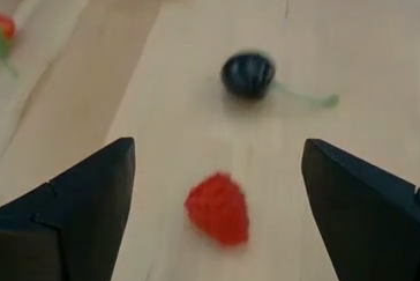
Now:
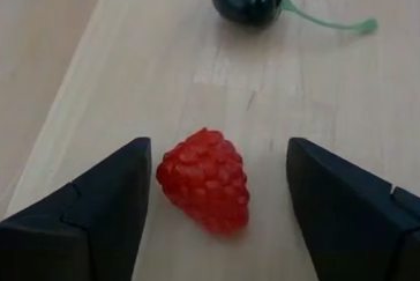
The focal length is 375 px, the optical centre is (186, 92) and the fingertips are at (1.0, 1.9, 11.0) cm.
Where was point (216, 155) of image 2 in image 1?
[226, 190]
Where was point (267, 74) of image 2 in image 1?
[260, 133]
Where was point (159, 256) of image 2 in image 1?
[184, 265]
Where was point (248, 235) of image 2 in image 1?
[250, 250]
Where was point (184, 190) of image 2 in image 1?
[203, 216]
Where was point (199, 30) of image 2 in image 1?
[209, 100]
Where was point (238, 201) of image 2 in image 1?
[242, 224]
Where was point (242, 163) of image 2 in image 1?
[245, 197]
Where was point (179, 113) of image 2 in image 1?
[197, 161]
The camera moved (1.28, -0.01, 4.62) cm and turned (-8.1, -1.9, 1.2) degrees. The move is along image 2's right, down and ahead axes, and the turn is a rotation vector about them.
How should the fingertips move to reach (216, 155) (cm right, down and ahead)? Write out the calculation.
Match in image 1: (226, 190)
Lens distortion: small
Without the rotation = (226, 190) rotated by (8.1, 1.9, -1.2) degrees = (239, 134)
Disparity in x = 239 - 216 = 23 px
Pixels from centre = 239 - 186 = 53 px
Depth = (focal length * move right - pixels from centre * move ahead) / disparity = (375 * 1.28 - 53 * 4.62) / 23 = (480 - 244.86) / 23 = 235.14 / 23 = 10.2 cm
Right of the camera = (x - centre x) * depth / focal length = (216 - 186) * 10.2 / 375 = 0.8 cm
Down from the camera = (y - centre y) * depth / focal length = (155 - 92) * 10.2 / 375 = 1.7 cm
Offset = (right, down, depth) - fingertips = (0.8, 1.7, 10.2) - (1.0, 1.9, 11.0) = (-0.2, -0.2, -0.8) cm
Is that point where the fingertips would close? yes
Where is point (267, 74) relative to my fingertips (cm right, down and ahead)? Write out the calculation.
Match in image 1: (260, 133)
Lens distortion: small
Without the rotation = (260, 133) rotated by (8.1, 1.9, -1.2) degrees = (273, 78)
Disparity in x = 273 - 267 = 6 px, too small to triangulate
Depth by eye ~ 12.3 cm
Right of the camera = (x - centre x) * depth / focal length = (267 - 186) * 12.3 / 375 = 2.7 cm
Down from the camera = (y - centre y) * depth / focal length = (74 - 92) * 12.3 / 375 = -0.6 cm
Offset = (right, down, depth) - fingertips = (2.7, -0.6, 12.3) - (1.0, 1.9, 11.0) = (1.7, -2.5, 1.3) cm
Is that point where the fingertips would close? no
